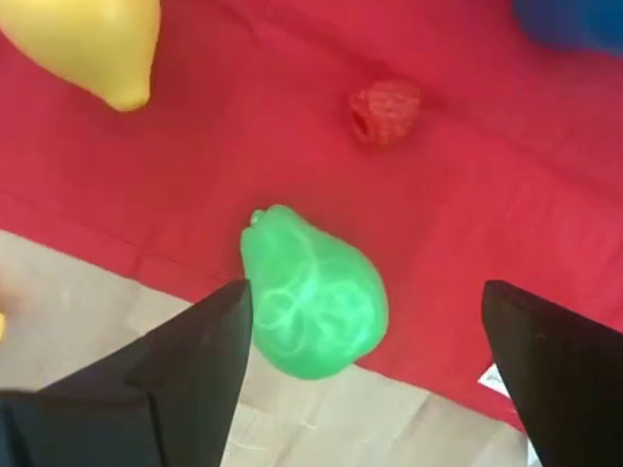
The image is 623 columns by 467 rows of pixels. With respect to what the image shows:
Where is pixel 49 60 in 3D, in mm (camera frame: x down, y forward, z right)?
(-48, 121, -73)

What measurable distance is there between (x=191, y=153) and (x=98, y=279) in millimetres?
64

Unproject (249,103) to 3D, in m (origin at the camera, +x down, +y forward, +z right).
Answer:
(-0.047, 0.159, -0.022)

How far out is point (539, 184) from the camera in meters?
0.185

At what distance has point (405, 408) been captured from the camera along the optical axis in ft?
0.713

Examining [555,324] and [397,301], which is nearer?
[555,324]

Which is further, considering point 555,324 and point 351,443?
point 351,443

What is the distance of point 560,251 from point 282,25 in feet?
0.501

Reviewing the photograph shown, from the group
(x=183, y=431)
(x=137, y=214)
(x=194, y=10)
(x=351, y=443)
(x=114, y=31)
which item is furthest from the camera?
(x=351, y=443)

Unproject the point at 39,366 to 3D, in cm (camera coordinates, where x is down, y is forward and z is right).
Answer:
(5.5, 18.4, -11.4)

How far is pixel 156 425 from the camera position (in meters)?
0.068

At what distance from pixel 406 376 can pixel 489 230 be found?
79 mm

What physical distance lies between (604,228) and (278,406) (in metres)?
0.170

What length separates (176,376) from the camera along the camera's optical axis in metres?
0.071

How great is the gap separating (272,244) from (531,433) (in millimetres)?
97

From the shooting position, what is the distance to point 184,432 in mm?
77

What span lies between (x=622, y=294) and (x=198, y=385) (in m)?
0.213

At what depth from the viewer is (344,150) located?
0.169 meters

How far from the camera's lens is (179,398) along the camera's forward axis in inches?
2.91

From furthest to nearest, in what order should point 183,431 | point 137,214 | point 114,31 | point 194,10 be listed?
point 137,214
point 194,10
point 114,31
point 183,431

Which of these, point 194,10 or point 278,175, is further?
point 278,175

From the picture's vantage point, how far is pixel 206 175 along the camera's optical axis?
0.165 meters

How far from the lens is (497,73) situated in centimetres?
16.6
